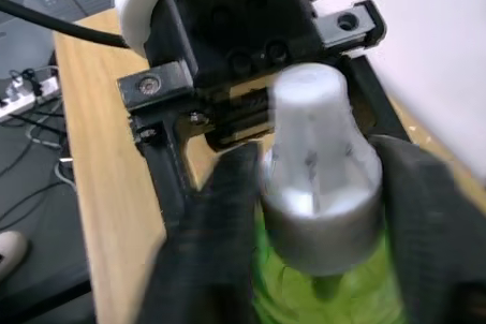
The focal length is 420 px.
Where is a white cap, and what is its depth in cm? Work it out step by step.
Location: (321, 167)
Opposite edges: (322, 64), (322, 275)
Size in the image = 275 − 64 = 211 px
True size ≈ 4.4 cm
Depth = focal length × true size ÷ size in the image = 420 × 4.4 ÷ 211 = 8.8 cm
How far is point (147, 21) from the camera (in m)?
0.13
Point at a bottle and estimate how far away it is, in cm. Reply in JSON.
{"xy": [326, 292], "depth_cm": 9.3}
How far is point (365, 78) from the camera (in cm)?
13.5
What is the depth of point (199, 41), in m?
0.12
